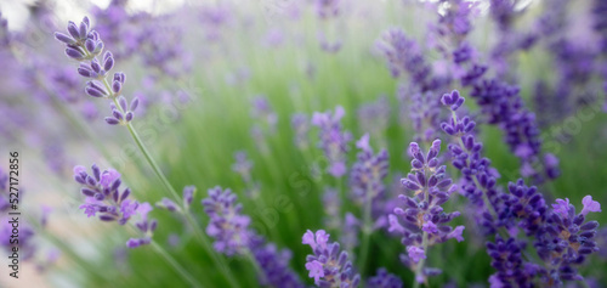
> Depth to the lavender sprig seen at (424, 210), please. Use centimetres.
It's about 19.4 cm away.
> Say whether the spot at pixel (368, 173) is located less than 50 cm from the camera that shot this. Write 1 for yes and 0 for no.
1
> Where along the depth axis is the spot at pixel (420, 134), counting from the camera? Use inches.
Its depth is about 10.1 in.
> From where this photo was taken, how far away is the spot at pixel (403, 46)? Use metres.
Its depth is about 0.278 m.
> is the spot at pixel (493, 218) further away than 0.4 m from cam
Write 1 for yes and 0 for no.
0
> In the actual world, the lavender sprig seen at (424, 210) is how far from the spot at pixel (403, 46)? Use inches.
Somewhere around 4.3 in.
